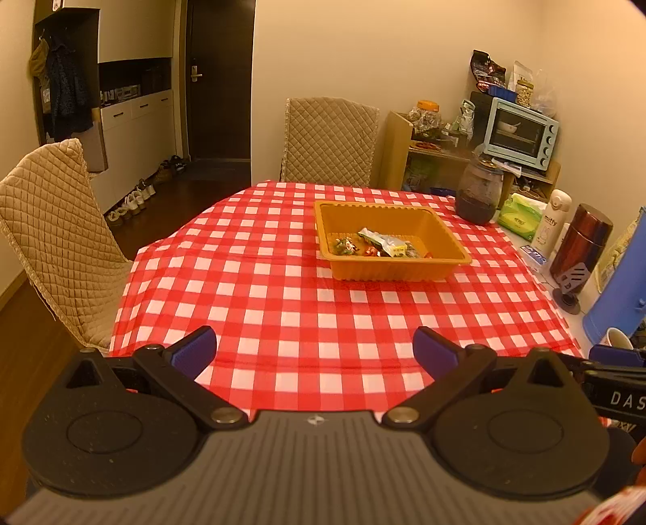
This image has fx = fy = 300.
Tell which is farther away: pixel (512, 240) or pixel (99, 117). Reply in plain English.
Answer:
Pixel (99, 117) lies farther out.
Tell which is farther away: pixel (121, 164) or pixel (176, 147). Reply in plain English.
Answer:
Pixel (176, 147) lies farther out.
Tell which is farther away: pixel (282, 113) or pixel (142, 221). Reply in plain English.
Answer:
Pixel (142, 221) lies farther out.
